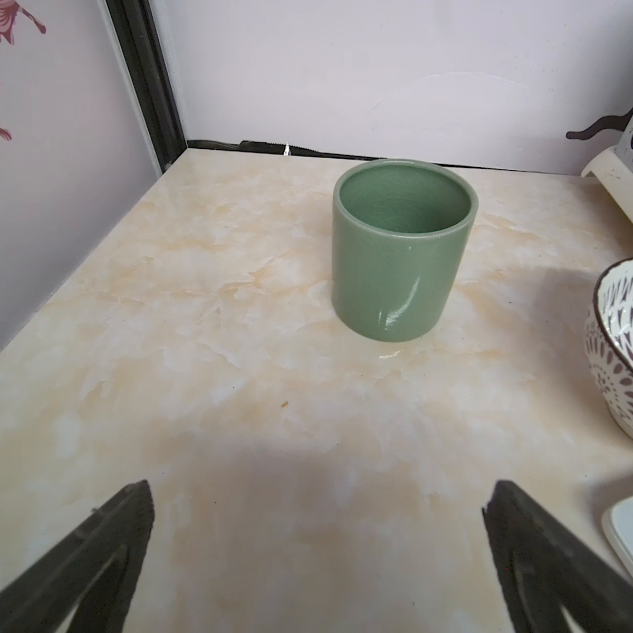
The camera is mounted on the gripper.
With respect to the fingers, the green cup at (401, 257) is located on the right.
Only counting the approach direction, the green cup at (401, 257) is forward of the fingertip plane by 11.0 cm.
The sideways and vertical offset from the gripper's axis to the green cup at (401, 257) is 4.6 cm right and 2.8 cm up.
